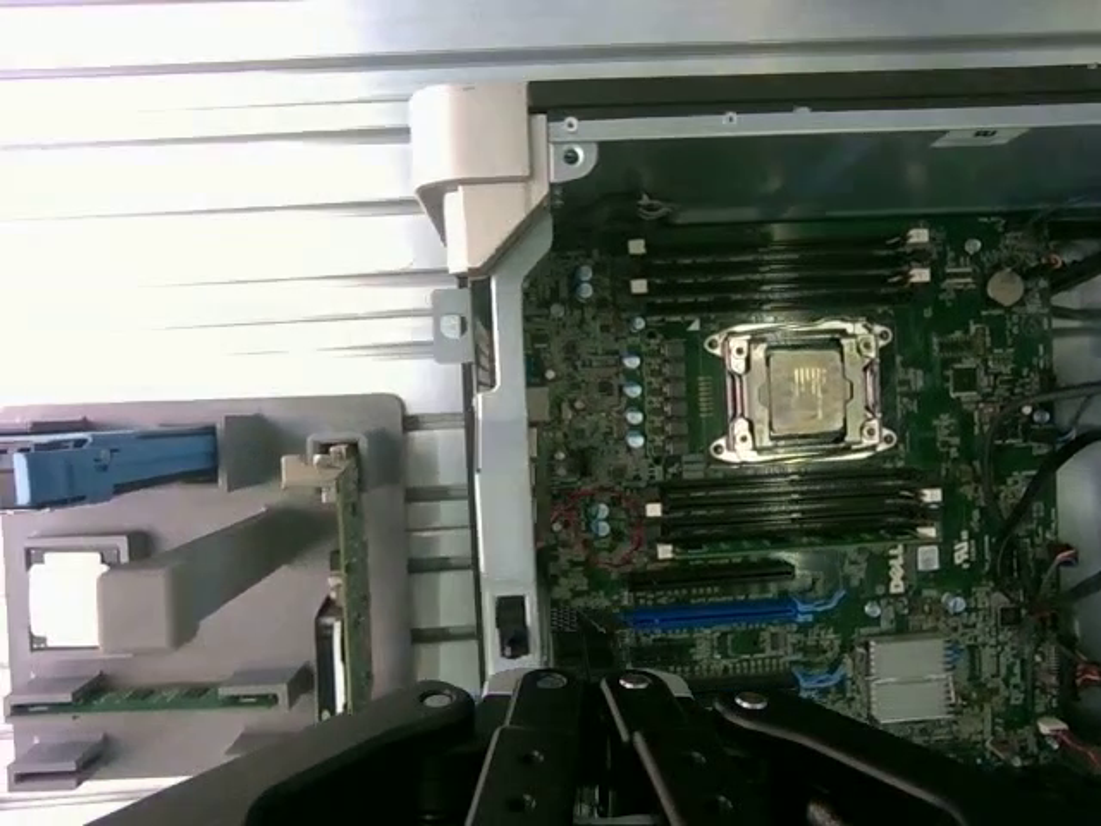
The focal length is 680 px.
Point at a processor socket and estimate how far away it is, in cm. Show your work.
Location: (800, 379)
Edge pixels: (727, 395), (880, 388)
Size in the image = √((880 - 727)² + (395 - 388)²) = 153 px
Real size ≈ 8.2 cm
Distance from the camera = focal length · real size / size in the image = 680 · 8.2 / 153 = 36.4 cm
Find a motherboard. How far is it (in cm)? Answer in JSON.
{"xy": [762, 403], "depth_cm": 35.7}
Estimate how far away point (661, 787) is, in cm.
7.8
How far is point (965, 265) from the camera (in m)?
0.364
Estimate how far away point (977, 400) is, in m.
0.366
